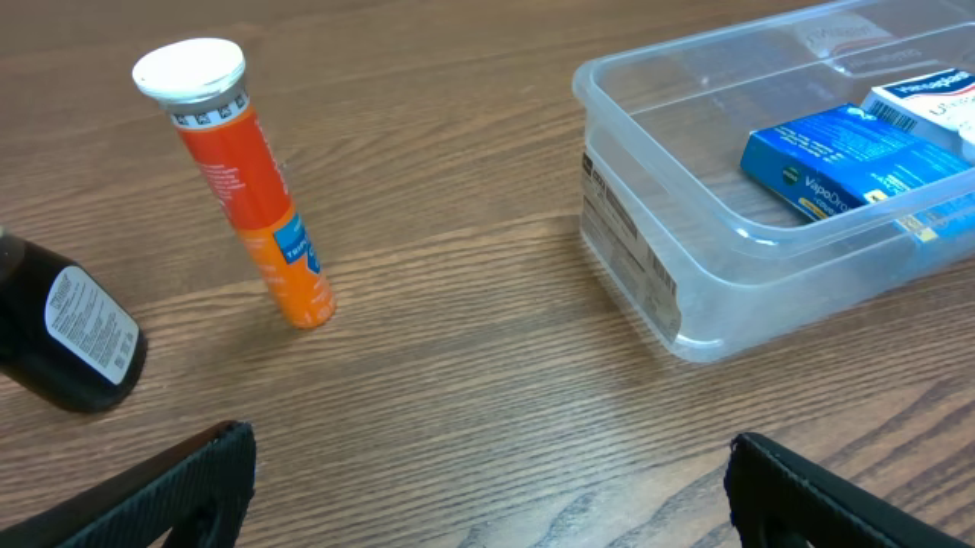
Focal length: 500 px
Would a small leftward step of the gripper, as seen by the wrist camera, shrink its side-to-side gap to the dark bottle at pixel (72, 341)? Return JSON.
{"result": "yes"}
If the gripper visits the white cap at pixel (185, 73) and then comes home, is the outward part of the trip rightward as seen from the wrist camera? Return JSON.
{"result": "no"}
To push the white cap at pixel (185, 73) off the nearer of the photo's left and right edges, which side of it do I poke, left or right? Return JSON.
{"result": "right"}
Which direction of camera yaw, left or right, would take the blue box at pixel (834, 160) farther from the middle of the image? Return JSON.
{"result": "left"}
Is the part of the blue box at pixel (834, 160) lost if only the right half of the frame is kept? Return JSON.
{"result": "no"}
